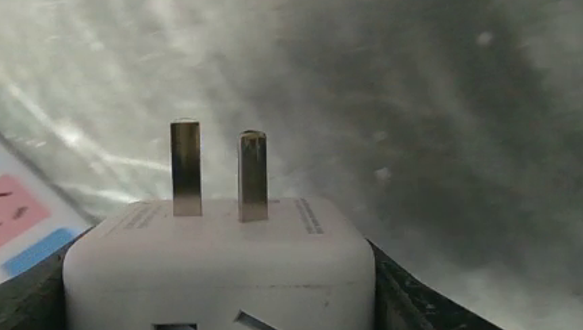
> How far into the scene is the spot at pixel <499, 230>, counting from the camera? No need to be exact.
It's 13 centimetres away.
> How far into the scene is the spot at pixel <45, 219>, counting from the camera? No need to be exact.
It's 26 centimetres away.
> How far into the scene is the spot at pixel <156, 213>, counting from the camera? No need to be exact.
It's 13 centimetres away.
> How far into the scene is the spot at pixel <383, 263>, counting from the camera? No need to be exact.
It's 12 centimetres away.
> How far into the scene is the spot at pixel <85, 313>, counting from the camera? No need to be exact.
It's 10 centimetres away.
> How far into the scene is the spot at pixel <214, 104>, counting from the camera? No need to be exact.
It's 17 centimetres away.
